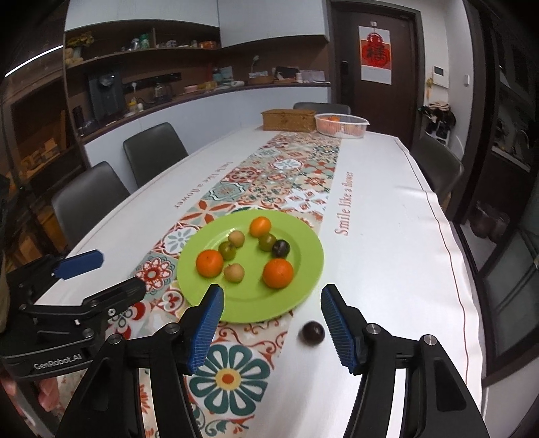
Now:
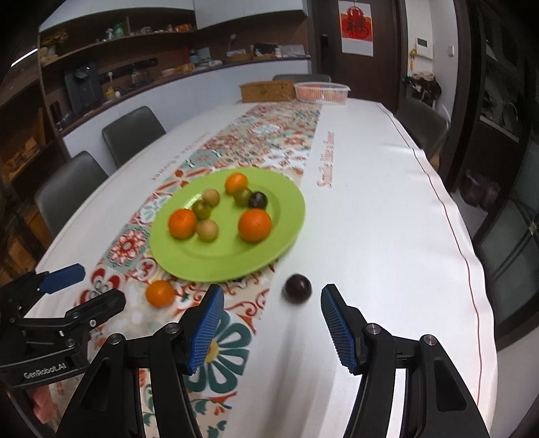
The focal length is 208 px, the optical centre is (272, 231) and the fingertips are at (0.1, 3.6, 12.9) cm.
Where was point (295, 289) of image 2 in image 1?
[311, 334]
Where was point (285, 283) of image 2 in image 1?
[302, 328]
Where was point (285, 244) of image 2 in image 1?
[304, 294]
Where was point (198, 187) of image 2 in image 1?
[223, 225]
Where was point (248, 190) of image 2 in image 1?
[272, 236]
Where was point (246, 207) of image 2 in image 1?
[269, 252]
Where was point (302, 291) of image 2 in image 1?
[316, 336]
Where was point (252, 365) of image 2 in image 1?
[268, 393]
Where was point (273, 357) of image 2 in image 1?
[287, 388]
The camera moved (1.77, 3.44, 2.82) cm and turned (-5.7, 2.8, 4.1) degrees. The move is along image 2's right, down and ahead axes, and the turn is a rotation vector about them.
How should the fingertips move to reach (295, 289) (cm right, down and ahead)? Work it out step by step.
Match in image 1: (311, 334)
Lens distortion: too large to triangulate
Depth ~ 18.8 cm
Right of the camera ~ 2.1 cm
Down from the camera ~ 5.4 cm
From the fingertips = (right, down, depth) - fingertips = (2.1, 5.4, 18.8) - (0.1, 3.6, 12.9) = (2.0, 1.8, 5.9) cm
Would the fingertips close on that exact spot? no
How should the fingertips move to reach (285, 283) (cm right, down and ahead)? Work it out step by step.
Match in image 1: (302, 328)
Lens distortion: too large to triangulate
Depth ~ 20.1 cm
Right of the camera = (x - centre x) * depth / focal length = (285 - 272) * 20.1 / 208 = 1.3 cm
Down from the camera = (y - centre y) * depth / focal length = (283 - 231) * 20.1 / 208 = 5.0 cm
From the fingertips = (right, down, depth) - fingertips = (1.3, 5.0, 20.1) - (0.1, 3.6, 12.9) = (1.2, 1.4, 7.2) cm
Would the fingertips close on that exact spot? no
